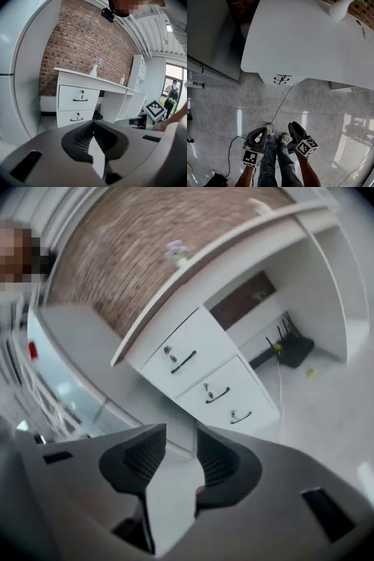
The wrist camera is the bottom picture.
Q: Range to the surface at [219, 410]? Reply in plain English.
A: 0.468 m from the camera.
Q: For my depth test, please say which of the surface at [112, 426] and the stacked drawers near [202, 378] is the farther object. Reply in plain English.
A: The surface at [112, 426] is the more distant one.
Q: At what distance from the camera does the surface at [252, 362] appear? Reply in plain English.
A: Roughly 0.838 m.
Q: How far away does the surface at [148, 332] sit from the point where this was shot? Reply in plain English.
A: 0.327 m.
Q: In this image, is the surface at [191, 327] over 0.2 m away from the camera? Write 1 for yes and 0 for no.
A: 1
